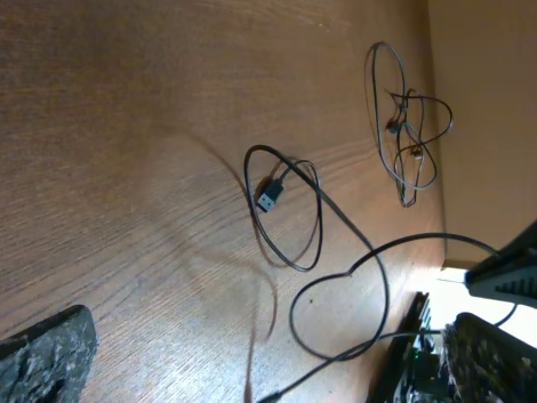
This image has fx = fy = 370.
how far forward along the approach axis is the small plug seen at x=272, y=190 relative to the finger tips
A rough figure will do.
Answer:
That'd be 22 centimeters.
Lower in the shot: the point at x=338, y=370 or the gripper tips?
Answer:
In the shot, the point at x=338, y=370 appears lower than the gripper tips.
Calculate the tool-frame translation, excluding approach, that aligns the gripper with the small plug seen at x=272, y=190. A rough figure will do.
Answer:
Shift 1 centimeter to the left and 6 centimeters down.
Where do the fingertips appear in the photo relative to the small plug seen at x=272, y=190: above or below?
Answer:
The fingertips appear below the small plug seen at x=272, y=190 in the photo.
